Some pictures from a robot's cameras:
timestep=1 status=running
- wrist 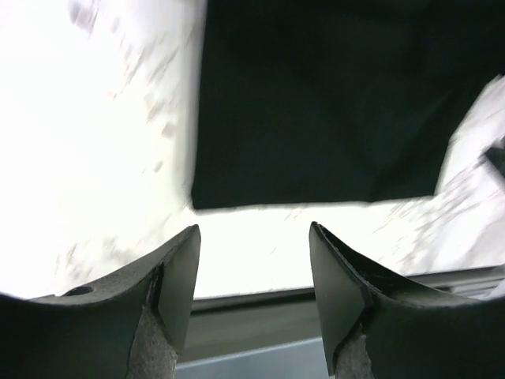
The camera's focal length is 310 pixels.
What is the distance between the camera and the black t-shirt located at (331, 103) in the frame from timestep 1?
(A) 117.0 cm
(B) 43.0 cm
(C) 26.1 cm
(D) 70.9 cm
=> C
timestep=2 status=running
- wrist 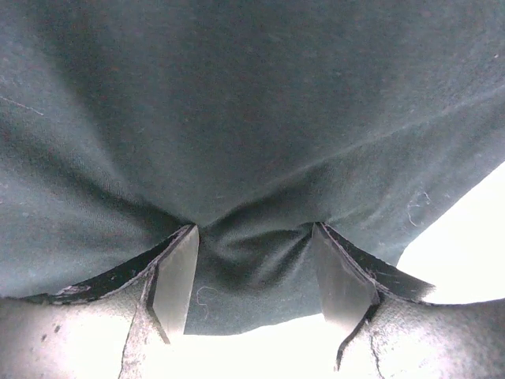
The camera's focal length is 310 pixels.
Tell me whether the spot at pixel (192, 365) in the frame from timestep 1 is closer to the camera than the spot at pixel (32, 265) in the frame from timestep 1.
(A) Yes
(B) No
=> B
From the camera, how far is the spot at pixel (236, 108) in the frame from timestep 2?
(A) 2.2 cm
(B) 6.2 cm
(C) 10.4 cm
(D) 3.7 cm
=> C
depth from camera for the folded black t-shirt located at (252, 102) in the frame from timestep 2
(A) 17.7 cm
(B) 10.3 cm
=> B
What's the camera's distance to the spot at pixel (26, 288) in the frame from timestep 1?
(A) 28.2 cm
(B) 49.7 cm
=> A
